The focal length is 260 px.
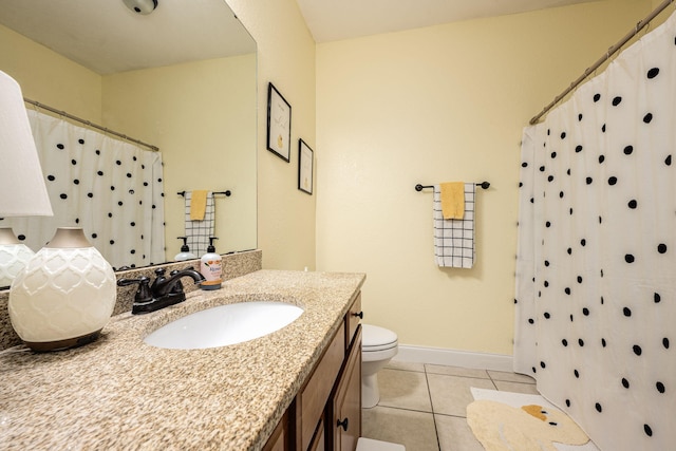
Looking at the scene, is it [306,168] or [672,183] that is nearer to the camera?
[672,183]

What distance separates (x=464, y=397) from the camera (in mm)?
1534

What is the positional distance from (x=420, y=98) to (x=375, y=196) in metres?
0.80

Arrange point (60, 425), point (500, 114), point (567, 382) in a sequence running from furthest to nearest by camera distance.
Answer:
point (500, 114), point (567, 382), point (60, 425)

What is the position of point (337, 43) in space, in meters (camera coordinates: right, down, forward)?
(0.00, -1.46, 2.09)

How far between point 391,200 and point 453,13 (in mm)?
1351

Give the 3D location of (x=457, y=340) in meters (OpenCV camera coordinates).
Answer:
(0.87, 0.83, 1.89)

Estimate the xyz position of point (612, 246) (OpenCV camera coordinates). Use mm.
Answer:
(1131, 87, 1074)

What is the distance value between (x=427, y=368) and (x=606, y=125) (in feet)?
5.62

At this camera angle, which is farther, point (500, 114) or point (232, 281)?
point (500, 114)

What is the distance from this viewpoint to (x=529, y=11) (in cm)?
178

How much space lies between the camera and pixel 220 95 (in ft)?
3.37

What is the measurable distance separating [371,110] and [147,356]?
2037 millimetres

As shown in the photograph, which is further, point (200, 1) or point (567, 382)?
point (567, 382)

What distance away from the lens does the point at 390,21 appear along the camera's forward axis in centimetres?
188

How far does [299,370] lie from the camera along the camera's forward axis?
0.37m

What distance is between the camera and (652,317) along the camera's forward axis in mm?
929

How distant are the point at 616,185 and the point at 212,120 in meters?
1.63

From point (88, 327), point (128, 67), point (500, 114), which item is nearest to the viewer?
point (88, 327)

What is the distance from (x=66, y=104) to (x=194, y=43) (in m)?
0.52

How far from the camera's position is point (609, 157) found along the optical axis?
43.2 inches

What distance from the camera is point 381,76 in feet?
6.59

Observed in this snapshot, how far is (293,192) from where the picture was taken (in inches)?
66.7
